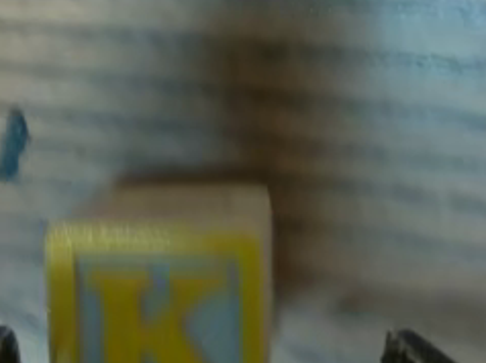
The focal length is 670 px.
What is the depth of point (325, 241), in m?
0.116
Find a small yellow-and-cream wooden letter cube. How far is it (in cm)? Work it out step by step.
Location: (158, 257)
Opposite edges: (50, 309), (270, 309)
Size in pixels = 270 - 50 = 220 px
Real size ≈ 2.9 cm
Distance from the camera = focal length × real size / size in pixels = 670 × 2.9 / 220 = 8.8 cm
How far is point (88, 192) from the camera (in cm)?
12.1
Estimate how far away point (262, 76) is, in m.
0.115
